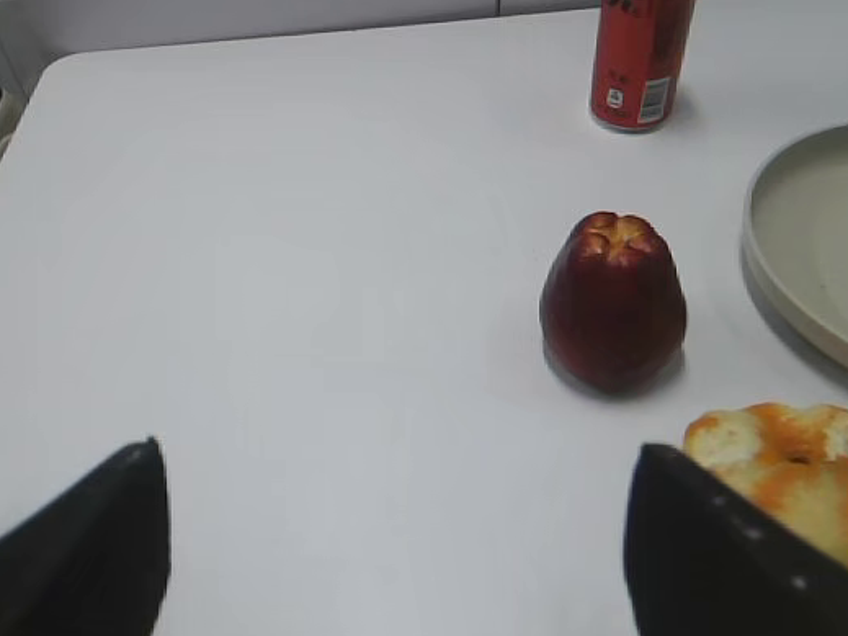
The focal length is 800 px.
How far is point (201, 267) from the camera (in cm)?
49.6
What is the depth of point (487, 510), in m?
0.37
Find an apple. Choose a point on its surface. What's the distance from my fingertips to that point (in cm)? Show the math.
Where the fingertips would meet: pixel (391, 499), depth ≈ 12.0 cm
Apple: pixel (613, 303), depth ≈ 37.1 cm
Ahead = object depth - fingertip depth = 37.1 - 12.0 = 25.1 cm
Right of the fingertips ≈ 10.7 cm
Down from the fingertips ≈ -2.4 cm
Distance = √(ahead² + right² + down²) = √(25.1² + 10.7² + (-2.4)²) = 27.4 cm
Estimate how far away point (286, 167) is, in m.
0.56
